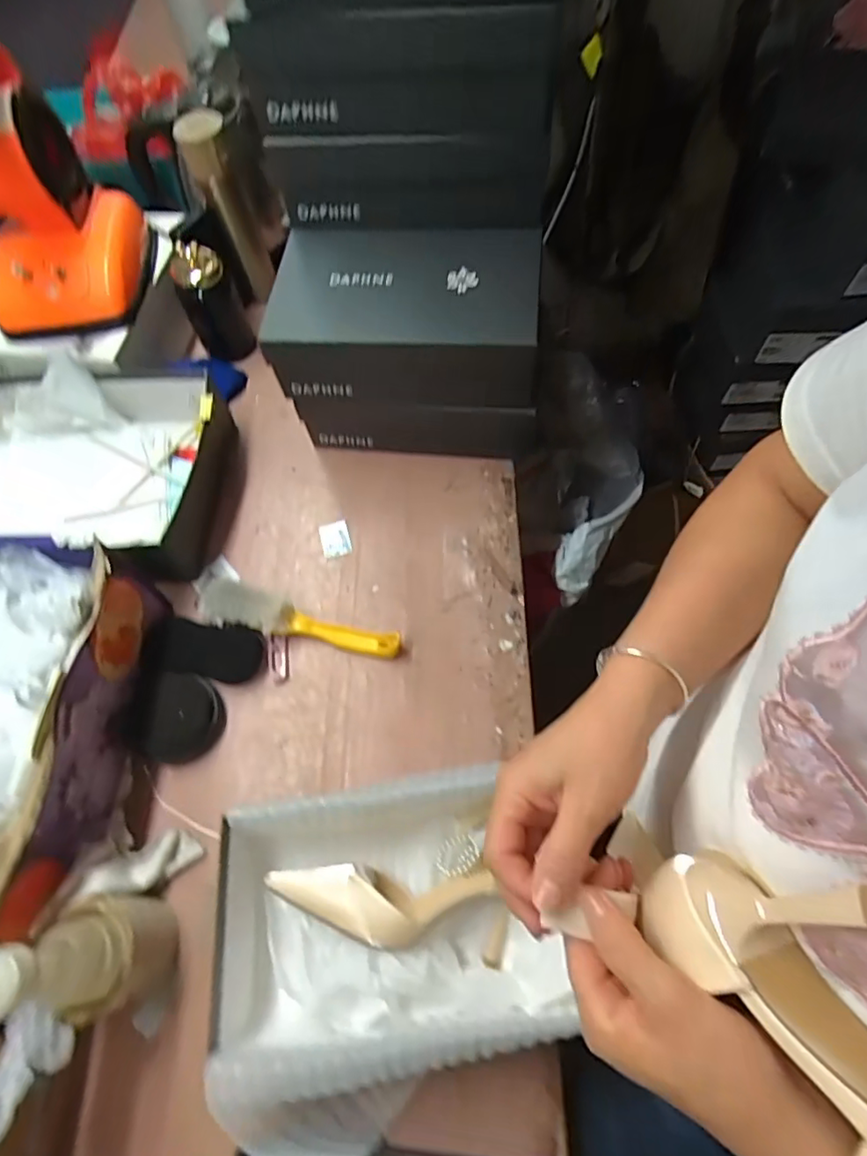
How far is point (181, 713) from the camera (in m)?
0.605
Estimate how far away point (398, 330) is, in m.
0.614
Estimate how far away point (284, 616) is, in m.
0.629
